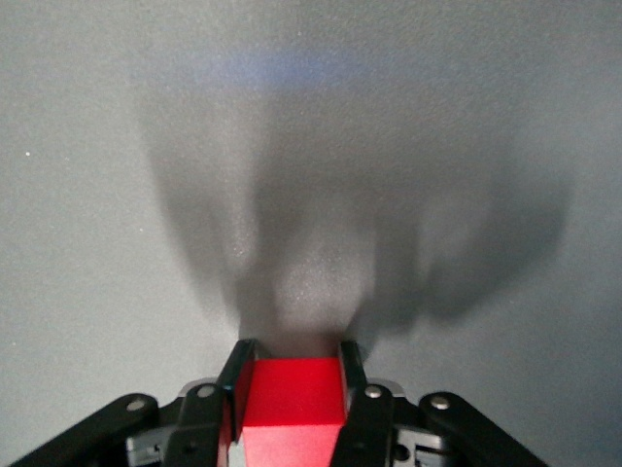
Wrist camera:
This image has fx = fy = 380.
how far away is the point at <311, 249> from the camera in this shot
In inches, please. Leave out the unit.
5

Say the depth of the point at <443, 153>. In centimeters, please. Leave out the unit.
12

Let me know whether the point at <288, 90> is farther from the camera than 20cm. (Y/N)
N

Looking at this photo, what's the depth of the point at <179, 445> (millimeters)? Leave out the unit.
86

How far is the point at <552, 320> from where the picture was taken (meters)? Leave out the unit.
0.14

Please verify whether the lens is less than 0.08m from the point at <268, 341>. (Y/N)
N

